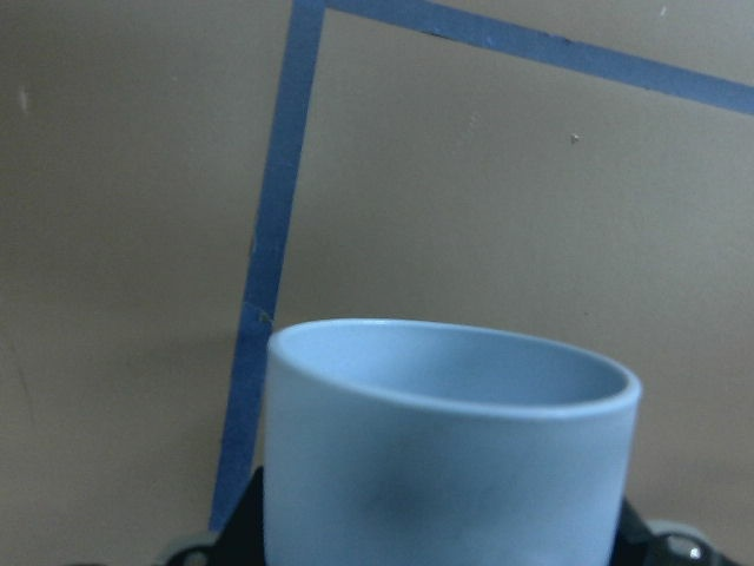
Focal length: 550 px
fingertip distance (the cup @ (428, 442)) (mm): 65
